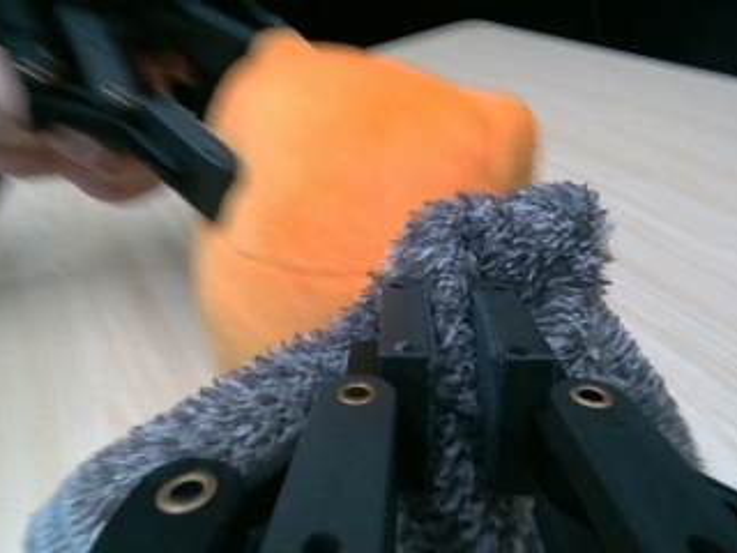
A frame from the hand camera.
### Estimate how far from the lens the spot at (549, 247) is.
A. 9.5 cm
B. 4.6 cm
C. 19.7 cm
A

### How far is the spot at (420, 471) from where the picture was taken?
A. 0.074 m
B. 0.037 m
A

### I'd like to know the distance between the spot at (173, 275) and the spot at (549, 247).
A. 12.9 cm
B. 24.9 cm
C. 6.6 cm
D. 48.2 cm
B

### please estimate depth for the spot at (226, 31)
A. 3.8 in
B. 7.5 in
B

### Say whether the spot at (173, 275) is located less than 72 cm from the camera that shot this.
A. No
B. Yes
B

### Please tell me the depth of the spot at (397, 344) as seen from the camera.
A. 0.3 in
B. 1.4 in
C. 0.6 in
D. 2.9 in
D

